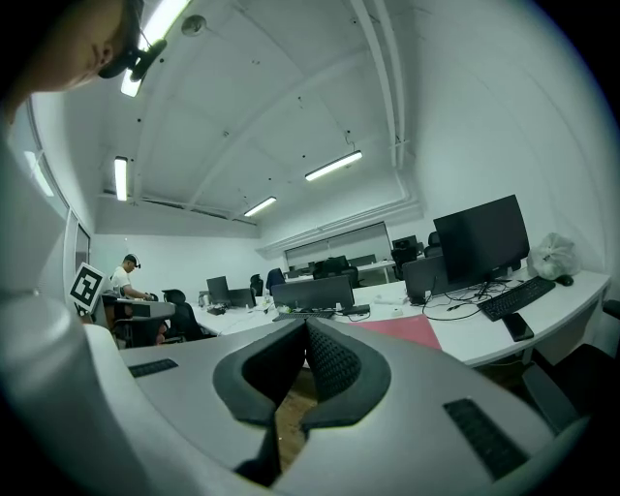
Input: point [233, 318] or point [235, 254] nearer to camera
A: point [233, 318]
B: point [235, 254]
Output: A
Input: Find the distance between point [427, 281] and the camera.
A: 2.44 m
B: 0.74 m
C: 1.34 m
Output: B
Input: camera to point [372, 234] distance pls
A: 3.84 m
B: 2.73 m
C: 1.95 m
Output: A
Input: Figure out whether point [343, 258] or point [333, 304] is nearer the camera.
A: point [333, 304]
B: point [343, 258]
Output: A
